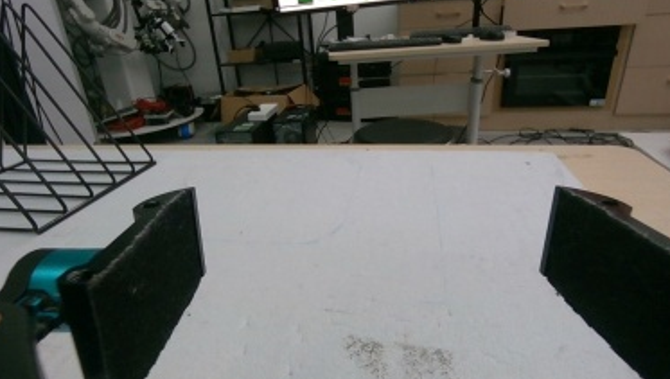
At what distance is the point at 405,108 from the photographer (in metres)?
1.972

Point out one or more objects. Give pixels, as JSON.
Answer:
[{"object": "rack", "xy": [31, 144]}]

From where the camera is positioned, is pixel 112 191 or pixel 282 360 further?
pixel 112 191

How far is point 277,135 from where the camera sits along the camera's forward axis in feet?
6.067

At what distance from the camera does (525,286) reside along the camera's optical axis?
225 mm

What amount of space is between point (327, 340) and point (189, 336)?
0.074 metres

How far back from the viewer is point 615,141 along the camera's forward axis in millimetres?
2215

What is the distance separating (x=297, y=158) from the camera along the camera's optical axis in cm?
44.2

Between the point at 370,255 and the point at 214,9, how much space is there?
3449mm

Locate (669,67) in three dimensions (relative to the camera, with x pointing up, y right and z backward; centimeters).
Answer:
(70.0, 191.4, -224.4)

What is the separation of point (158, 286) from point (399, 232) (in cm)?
22.8

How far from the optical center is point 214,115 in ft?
10.836

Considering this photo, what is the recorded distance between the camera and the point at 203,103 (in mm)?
3268

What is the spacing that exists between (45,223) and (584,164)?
1.760 ft

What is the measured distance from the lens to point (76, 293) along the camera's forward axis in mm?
55

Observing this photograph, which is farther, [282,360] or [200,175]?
[200,175]

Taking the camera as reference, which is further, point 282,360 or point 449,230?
point 449,230

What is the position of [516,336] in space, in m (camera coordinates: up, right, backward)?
(-0.073, 0.089, -0.192)
